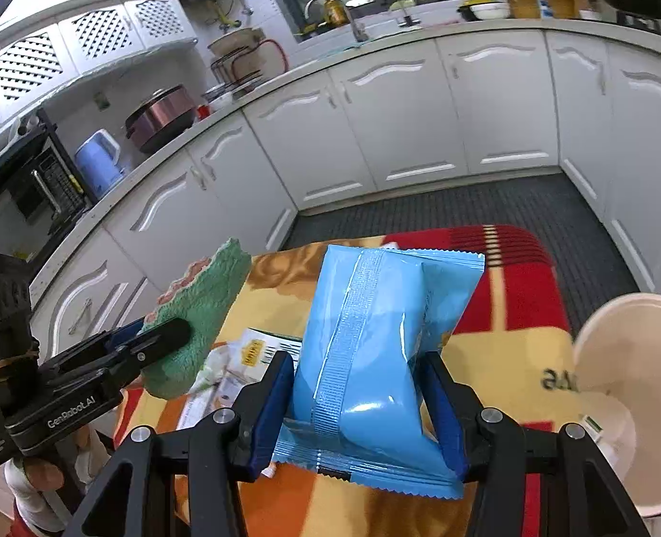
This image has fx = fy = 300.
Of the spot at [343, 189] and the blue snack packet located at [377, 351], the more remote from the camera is the spot at [343, 189].
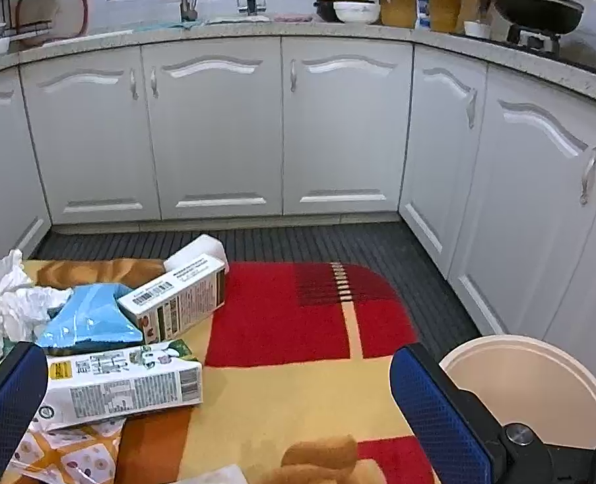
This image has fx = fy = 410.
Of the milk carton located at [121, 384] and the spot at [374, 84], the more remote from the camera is the spot at [374, 84].
